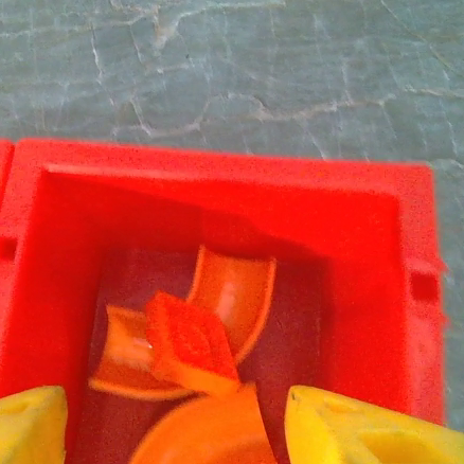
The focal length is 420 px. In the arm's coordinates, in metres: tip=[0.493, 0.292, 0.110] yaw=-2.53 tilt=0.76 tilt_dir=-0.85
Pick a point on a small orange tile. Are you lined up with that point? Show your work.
Small orange tile: at (192, 341)
Where the gripper would land if it went straight down: (195, 396)
Gap right in the picture: about 0.000 m
Gap up in the picture: about 0.019 m
Picture right, in the arm's axes = (cos(yaw), sin(yaw)) = (cos(-2.53), sin(-2.53)) = (-0.819, -0.574)
Picture up, in the arm's axes = (-sin(yaw), cos(yaw)) = (0.574, -0.819)
Move = gap right * picture right + gap up * picture up = 0.000 * (-0.819, -0.574) + 0.019 * (0.574, -0.819) = (0.011, -0.016) m
Target = tip + move = (0.493, 0.292) + (0.011, -0.016) = (0.504, 0.276) m
Length of the move = sqrt(0.011^2 + (-0.016)^2) = 0.019 m
Lined up (within 0.02 m)? 0.019 < 0.02, so yes
